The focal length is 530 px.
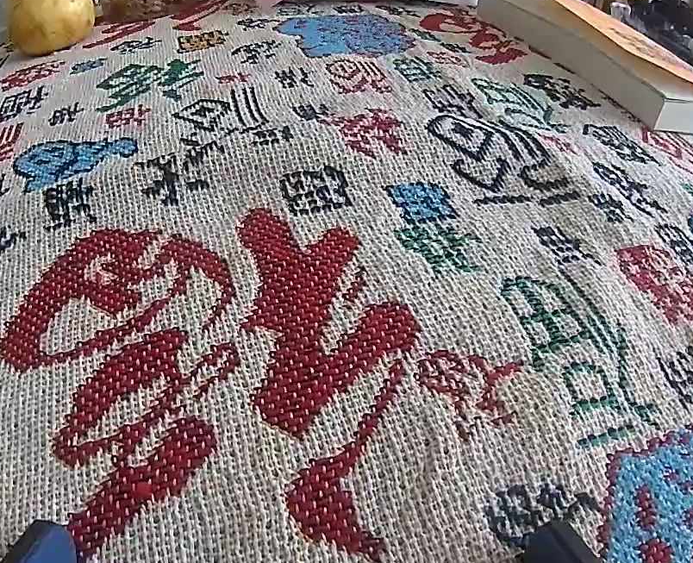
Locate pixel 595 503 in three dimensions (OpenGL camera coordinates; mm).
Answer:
(63, -51, -112)

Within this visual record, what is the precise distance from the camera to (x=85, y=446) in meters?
0.115

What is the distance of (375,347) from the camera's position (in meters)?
0.143

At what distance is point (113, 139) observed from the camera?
22.0cm

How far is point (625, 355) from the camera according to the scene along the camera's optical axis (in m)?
0.147

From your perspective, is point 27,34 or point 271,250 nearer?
point 271,250

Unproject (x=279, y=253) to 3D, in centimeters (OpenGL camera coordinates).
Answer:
(-2.1, 0.9, -16.8)

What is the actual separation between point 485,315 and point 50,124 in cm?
22.7

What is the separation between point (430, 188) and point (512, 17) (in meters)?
0.262

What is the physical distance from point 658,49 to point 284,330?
38.5 centimetres

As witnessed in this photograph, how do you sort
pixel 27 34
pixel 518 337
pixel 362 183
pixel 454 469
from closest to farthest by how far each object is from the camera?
pixel 454 469
pixel 518 337
pixel 362 183
pixel 27 34

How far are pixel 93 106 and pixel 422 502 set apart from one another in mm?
249

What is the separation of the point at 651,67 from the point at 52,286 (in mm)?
353

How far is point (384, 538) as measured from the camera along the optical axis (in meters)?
0.105

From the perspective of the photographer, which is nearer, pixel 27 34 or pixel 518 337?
pixel 518 337

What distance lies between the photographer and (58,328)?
0.461 ft

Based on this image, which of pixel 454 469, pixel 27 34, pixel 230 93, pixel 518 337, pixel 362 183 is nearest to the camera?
pixel 454 469

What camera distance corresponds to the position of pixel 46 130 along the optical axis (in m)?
0.230

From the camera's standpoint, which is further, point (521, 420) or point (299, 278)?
point (299, 278)

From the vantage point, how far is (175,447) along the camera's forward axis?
0.384ft

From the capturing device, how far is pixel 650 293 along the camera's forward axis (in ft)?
0.557

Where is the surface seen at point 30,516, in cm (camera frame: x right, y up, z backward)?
(-7.4, -5.3, -9.9)

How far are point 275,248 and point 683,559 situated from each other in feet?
0.492
